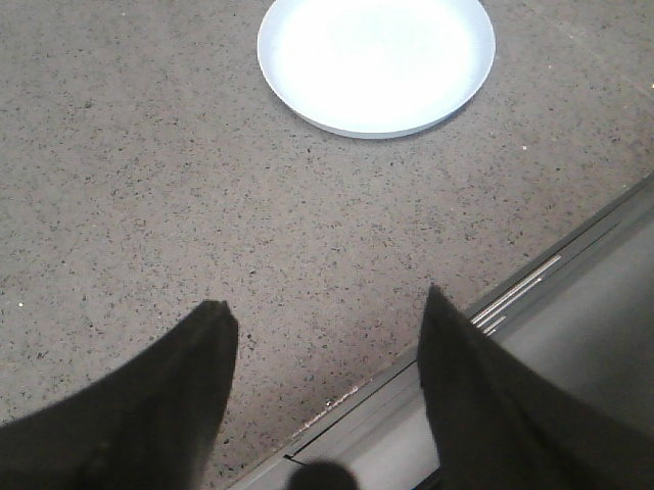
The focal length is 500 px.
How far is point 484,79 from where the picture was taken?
0.36 m

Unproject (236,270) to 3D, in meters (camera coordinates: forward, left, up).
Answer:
(0.328, 0.060, -0.031)

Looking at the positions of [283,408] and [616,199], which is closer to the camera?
[283,408]

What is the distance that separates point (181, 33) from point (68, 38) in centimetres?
9.9

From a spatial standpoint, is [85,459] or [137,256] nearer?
[85,459]

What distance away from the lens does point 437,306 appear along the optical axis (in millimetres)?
113

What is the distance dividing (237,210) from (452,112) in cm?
16.7

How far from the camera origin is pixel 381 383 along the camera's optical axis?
0.29 m

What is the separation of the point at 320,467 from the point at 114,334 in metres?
0.15

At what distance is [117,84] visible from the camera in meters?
0.41

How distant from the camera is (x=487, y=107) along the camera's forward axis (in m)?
0.38

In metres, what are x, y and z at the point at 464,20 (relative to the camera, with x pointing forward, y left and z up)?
(0.408, -0.110, 0.163)

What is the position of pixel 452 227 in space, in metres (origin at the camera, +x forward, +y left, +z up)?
(0.335, -0.083, -0.003)

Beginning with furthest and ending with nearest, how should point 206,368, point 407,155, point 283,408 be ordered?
point 407,155 → point 283,408 → point 206,368

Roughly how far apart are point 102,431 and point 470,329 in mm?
67

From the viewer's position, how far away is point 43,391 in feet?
0.98

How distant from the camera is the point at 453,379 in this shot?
99 millimetres

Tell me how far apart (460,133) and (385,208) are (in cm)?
8.5

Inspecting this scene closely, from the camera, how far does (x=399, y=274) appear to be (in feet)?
1.05

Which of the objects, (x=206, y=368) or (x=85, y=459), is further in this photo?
(x=206, y=368)

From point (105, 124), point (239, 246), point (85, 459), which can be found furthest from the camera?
point (105, 124)

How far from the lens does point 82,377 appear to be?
30.1 centimetres

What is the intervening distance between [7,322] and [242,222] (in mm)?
159
